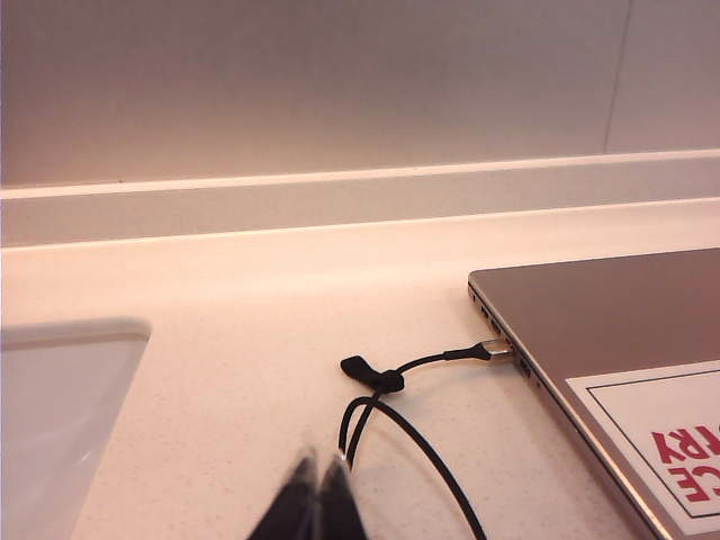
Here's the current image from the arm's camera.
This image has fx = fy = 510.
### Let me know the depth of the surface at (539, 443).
0.254 m

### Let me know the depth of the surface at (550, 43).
0.491 m

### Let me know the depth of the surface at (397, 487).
0.232 m

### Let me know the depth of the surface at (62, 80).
0.443 m

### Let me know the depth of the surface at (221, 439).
0.261 m

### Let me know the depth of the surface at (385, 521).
0.216 m

